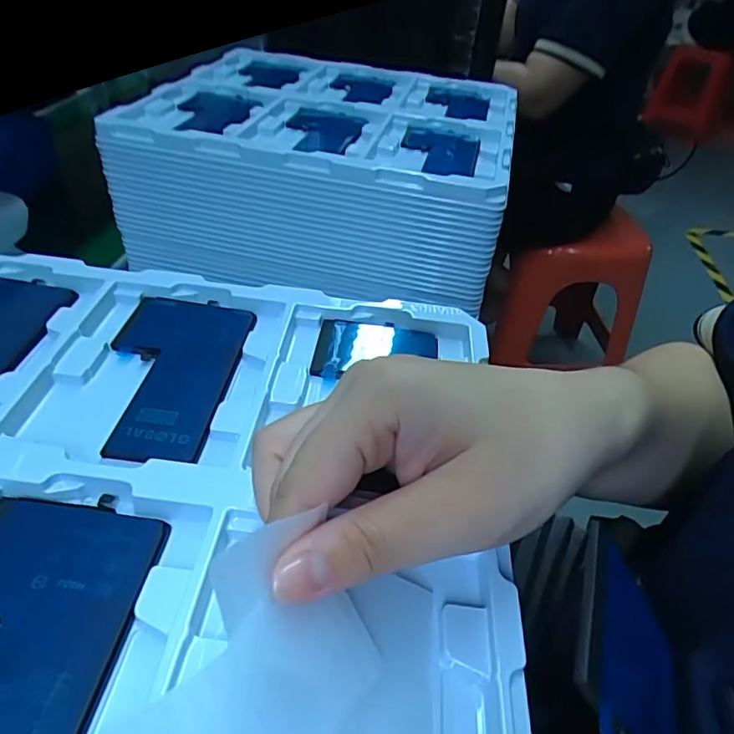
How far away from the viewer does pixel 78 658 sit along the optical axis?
0.168 m

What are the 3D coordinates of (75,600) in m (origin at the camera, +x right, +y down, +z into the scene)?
(-0.097, 0.078, 0.179)

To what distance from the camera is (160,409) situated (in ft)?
0.806

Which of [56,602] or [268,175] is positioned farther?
[268,175]

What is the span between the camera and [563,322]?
1.574 metres

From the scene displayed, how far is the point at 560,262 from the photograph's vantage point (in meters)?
1.146

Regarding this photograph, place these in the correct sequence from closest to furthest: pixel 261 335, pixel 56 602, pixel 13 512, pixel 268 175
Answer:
pixel 56 602 → pixel 13 512 → pixel 261 335 → pixel 268 175

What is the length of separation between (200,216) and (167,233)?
0.120 feet

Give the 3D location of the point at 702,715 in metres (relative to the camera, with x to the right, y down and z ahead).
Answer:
(0.115, 0.119, 0.185)

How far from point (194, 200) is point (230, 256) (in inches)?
2.09

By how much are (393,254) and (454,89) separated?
27.6cm

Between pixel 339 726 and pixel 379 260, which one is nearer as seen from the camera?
pixel 339 726

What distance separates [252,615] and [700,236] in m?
2.343

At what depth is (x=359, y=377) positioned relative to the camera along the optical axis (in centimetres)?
16.3

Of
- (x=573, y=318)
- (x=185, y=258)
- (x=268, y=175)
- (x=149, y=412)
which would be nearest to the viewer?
(x=149, y=412)

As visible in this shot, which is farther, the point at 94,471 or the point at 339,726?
the point at 94,471

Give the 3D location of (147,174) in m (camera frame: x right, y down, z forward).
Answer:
(-0.180, -0.158, 0.443)

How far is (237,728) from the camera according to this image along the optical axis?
0.137 meters

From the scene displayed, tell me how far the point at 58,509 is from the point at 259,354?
0.367ft

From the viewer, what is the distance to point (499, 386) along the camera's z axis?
0.550 ft

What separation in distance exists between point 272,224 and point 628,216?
1.002 meters

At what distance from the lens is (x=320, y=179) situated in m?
0.405

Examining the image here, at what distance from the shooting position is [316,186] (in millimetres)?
411
